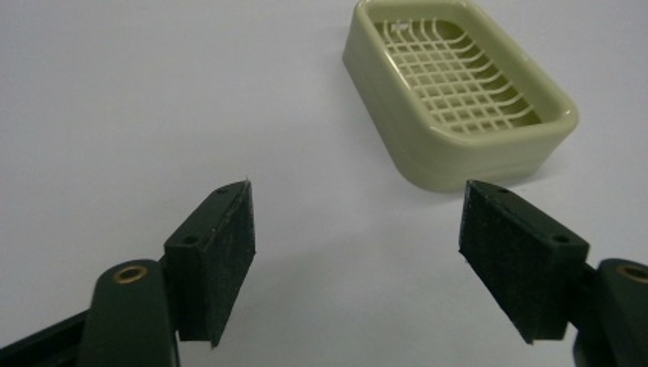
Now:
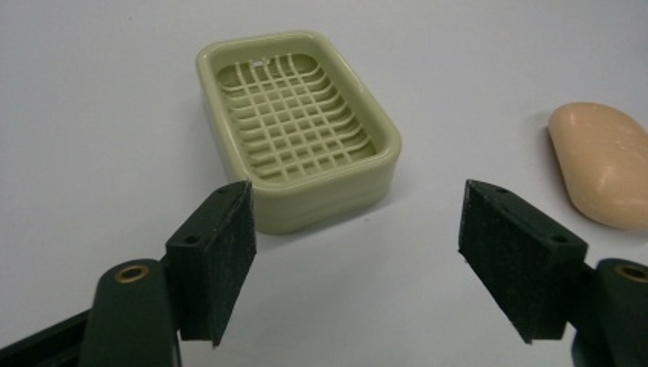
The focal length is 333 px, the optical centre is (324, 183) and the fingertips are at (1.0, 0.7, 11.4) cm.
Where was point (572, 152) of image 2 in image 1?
out of view
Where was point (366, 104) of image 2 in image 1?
[530, 73]
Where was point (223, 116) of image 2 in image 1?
[395, 67]
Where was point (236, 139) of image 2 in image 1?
[411, 91]
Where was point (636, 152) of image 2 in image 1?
out of view
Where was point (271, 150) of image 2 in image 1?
[431, 108]
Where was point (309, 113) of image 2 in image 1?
[462, 78]
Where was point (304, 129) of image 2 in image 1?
[460, 92]
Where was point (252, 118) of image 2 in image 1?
[409, 75]
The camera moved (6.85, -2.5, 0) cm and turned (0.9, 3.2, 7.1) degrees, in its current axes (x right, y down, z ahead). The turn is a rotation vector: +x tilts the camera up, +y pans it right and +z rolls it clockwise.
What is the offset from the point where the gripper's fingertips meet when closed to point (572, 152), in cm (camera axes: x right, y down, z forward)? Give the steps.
Same point in image 1: out of view, so can't triangulate
Depth by eye: about 18.9 cm
Right of the camera: about 14.3 cm
Down from the camera: about -1.8 cm
Offset = (right, down, depth) - fingertips = (14.3, -1.8, 18.9) - (1.0, 0.7, 11.4) = (13.3, -2.5, 7.5) cm
Between the fingers? no
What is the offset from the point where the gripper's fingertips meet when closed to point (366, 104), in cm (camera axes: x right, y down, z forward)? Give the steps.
Same point in image 1: (530, 73)
Lens distortion: small
Corrected for the turn = (530, 73) rotated by (-0.9, -3.2, -7.1) degrees = (490, 59)
Parallax in x = 490 - 366 = 124 px
Pixels from centre = 490 - 324 = 166 px
Depth = (focal length * move right - pixels from centre * move ahead) / parallax = (333 * 6.85 - 166 * 0) / 124 = (2281.05 - 0) / 124 = 2281.05 / 124 = 18.4 cm
Right of the camera = (x - centre x) * depth / focal length = (366 - 324) * 18.4 / 333 = 2.3 cm
Down from the camera = (y - centre y) * depth / focal length = (104 - 183) * 18.4 / 333 = -4.4 cm
Offset = (right, down, depth) - fingertips = (2.3, -4.4, 18.4) - (1.0, 0.7, 11.4) = (1.3, -5.1, 7.0) cm
Between the fingers? no
